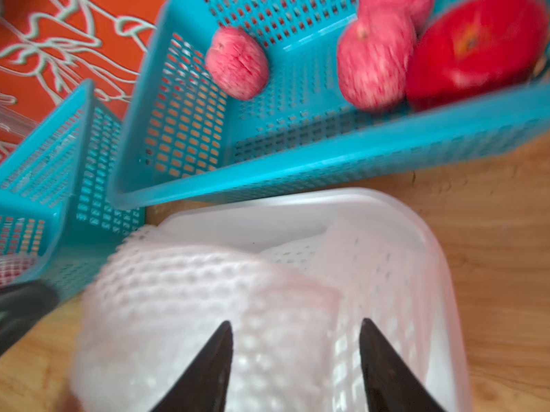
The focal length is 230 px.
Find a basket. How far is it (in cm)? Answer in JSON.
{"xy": [207, 146], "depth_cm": 28.3}
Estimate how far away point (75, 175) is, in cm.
24.4
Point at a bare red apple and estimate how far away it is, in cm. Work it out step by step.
Location: (237, 62)
Opposite edges: (216, 84), (257, 43)
Apparent span = √((257 − 216)² + (84 − 43)²) = 58 px
Real span ≈ 6.7 cm
Depth = focal length × real span ÷ apparent span = 230 × 6.7 ÷ 58 = 26.6 cm
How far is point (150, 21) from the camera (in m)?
0.34
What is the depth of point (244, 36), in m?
0.27
